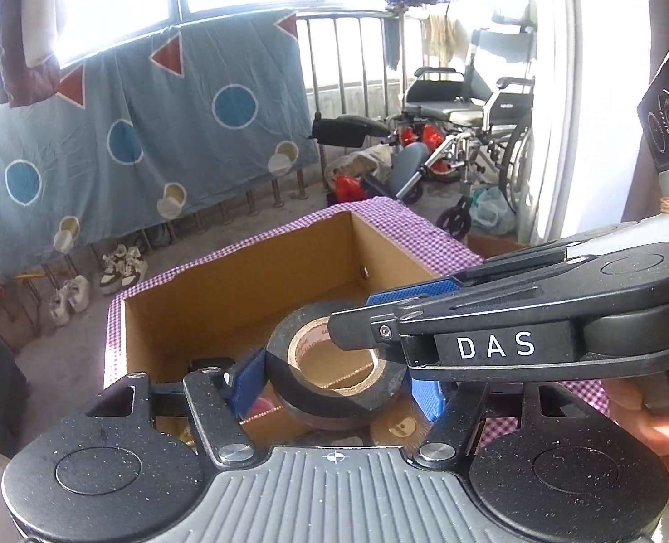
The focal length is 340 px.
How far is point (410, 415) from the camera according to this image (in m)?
0.267

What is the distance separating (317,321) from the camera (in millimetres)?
155

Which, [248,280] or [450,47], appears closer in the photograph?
[248,280]

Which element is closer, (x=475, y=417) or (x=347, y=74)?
(x=475, y=417)

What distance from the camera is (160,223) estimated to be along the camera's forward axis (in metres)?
1.416

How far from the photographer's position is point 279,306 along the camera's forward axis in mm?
439

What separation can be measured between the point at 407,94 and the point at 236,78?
75.2cm

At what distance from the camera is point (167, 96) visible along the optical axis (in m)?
1.153

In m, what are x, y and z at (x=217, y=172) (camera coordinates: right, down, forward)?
(-0.529, -0.450, 1.441)

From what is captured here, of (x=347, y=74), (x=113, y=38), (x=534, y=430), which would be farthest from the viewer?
(x=347, y=74)

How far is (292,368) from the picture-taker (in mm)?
141

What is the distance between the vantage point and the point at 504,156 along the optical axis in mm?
1158

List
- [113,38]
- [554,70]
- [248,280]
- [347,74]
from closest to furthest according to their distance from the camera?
[248,280] < [554,70] < [113,38] < [347,74]

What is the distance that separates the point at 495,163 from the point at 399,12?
99.4cm

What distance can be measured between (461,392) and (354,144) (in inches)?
49.94

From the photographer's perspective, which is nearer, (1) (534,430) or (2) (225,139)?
(1) (534,430)

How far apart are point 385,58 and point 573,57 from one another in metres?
1.081

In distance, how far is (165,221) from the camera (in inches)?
56.13

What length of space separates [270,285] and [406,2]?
1.465m

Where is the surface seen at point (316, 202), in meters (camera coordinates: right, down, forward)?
(-0.089, -0.345, 1.689)

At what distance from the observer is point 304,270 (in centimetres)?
43.0

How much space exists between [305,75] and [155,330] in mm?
1461

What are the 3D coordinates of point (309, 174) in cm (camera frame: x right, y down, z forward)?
(-13.3, -50.5, 173.0)
